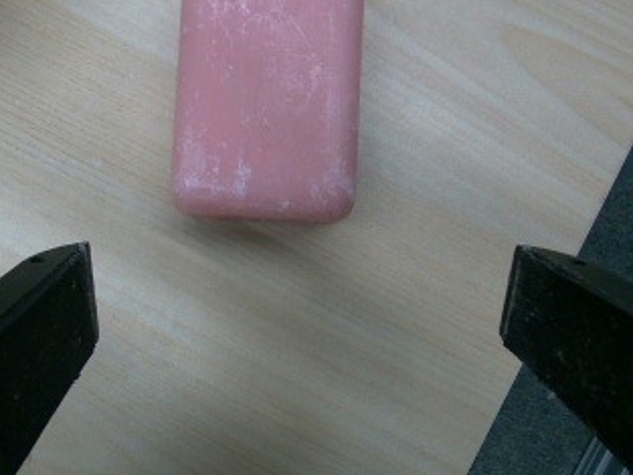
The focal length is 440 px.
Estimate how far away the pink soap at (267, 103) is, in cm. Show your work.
Physical size ≈ 5.0 cm
Edge pixels: (177, 99), (358, 107)
Size in pixels = √((358 − 177)² + (107 − 99)²) = 181 px
Depth = focal length × physical size ÷ size in pixels = 440 × 5.0 ÷ 181 = 12.2 cm
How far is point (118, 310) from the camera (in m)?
0.15
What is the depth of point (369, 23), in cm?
15.2
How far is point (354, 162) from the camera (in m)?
0.12
